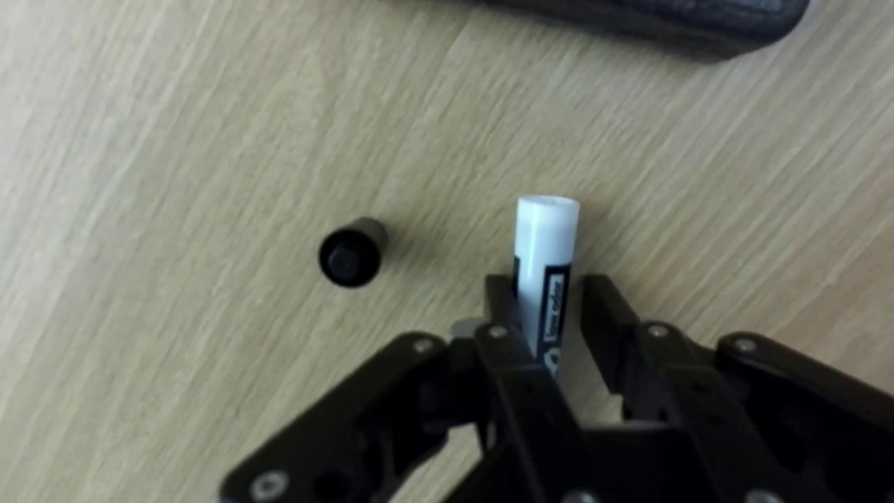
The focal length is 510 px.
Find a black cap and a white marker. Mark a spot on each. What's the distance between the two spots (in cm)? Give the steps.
Black cap: pixel (352, 249), depth ≈ 15.1 cm
White marker: pixel (547, 214), depth ≈ 15.6 cm
Difference across the image ≈ 6.0 cm
Depth difference = 15.6 - 15.1 = 0.5 cm
Total distance = sqrt(difference across the image^2 + depth difference^2) = sqrt(6.0^2 + 0.5^2) = 6.0 cm
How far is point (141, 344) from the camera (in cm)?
19.7
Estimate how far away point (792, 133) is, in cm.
16.3
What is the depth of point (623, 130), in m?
0.166
